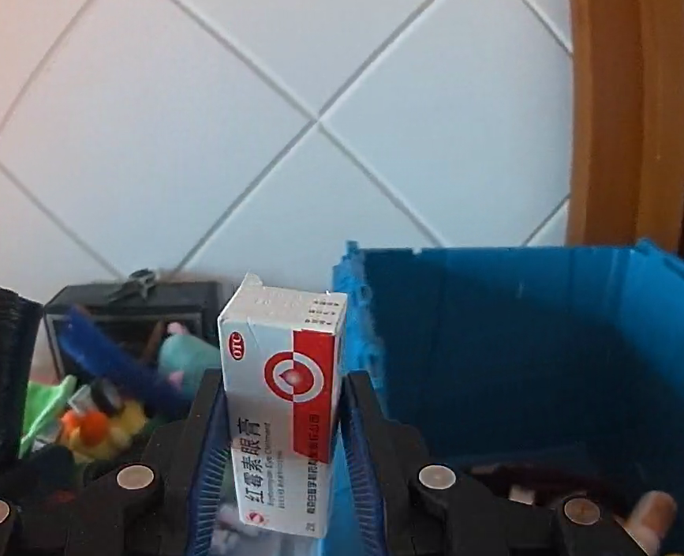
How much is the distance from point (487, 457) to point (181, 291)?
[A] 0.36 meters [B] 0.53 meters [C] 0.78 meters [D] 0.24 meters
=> B
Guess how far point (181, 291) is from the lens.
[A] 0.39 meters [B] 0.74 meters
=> B
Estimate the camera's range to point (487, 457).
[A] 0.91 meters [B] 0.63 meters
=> B
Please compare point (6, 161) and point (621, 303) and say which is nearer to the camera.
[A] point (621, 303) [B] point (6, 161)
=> A
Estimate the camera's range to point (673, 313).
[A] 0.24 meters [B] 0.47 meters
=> B
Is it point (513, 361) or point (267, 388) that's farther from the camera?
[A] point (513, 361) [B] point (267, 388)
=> A
